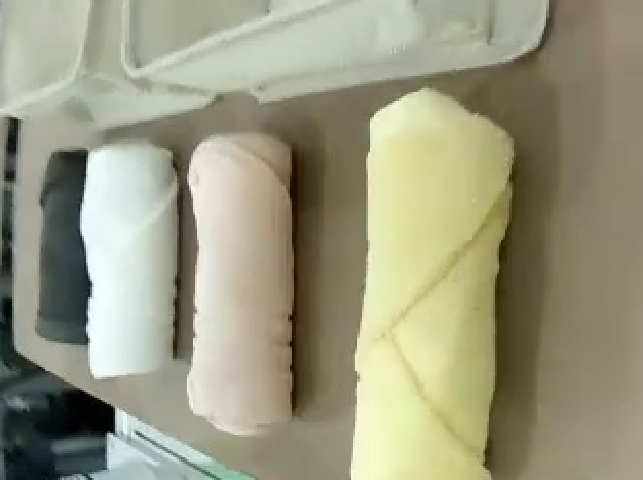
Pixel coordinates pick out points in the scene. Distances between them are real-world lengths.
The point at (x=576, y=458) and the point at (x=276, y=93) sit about 0.351 m from each other.
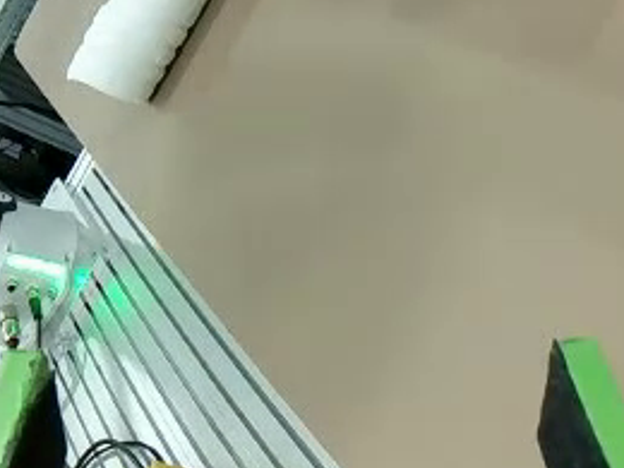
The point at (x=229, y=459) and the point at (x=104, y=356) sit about 0.282 m from each other.
